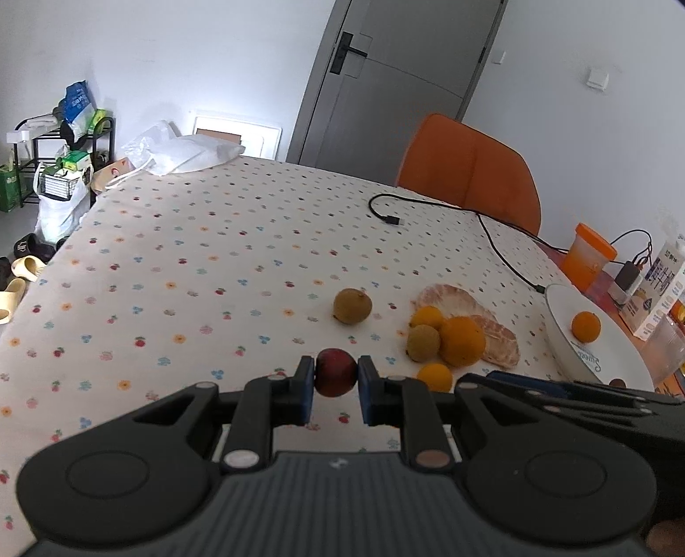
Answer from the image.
<question>What's the depth of the point at column 225, row 28 in this frame? (in inches)</question>
<answer>45.4 inches</answer>
<question>Range to the point at column 95, row 409? (in inches)</question>
<answer>4.8 inches</answer>
<question>How far is the point at column 288, row 373 from me, looking through this camera? (in inches)</question>
<answer>7.4 inches</answer>
<question>What's the distance from my viewpoint to the point at column 425, row 429? (in inches)</question>
<answer>2.8 inches</answer>
<question>Can you tell me whether the point at column 254, row 22 or the point at column 440, row 104 is closer to the camera?</question>
<answer>The point at column 254, row 22</answer>
